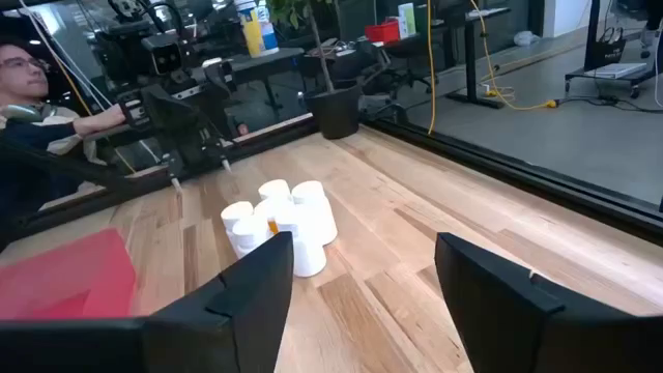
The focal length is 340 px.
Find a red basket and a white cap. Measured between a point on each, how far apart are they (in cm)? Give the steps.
Red basket: pixel (383, 32), depth: about 251.6 cm
White cap: pixel (275, 190), depth: about 40.3 cm
Difference in the image plane: about 123.8 cm
Depth difference = 251.6 - 40.3 = 211.3 cm
Distance = sqrt(difference in the image plane^2 + depth difference^2) = sqrt(123.8^2 + 211.3^2) = 244.9 cm
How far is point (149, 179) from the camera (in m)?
0.695
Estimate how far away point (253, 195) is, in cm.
57.1
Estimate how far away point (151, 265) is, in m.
0.449
